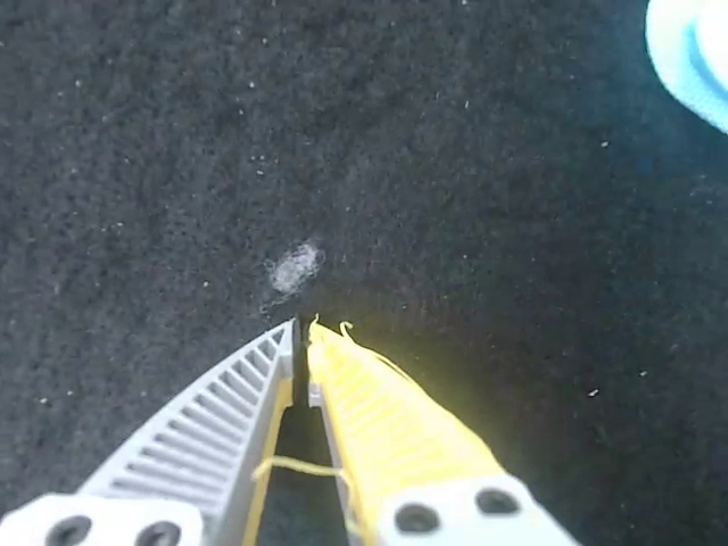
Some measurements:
| range the surface at (407, 72) to the surface at (586, 480) | 105 mm |
| depth to the surface at (539, 498) | 121 mm |
| camera depth of the surface at (555, 249) | 124 mm |
